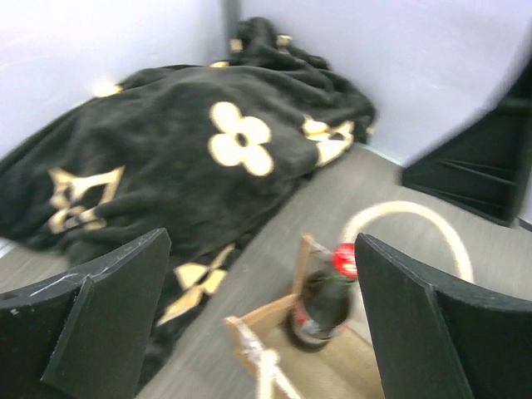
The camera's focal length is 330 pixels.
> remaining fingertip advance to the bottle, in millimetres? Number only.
28
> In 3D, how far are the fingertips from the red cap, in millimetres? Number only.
108
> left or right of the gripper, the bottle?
right
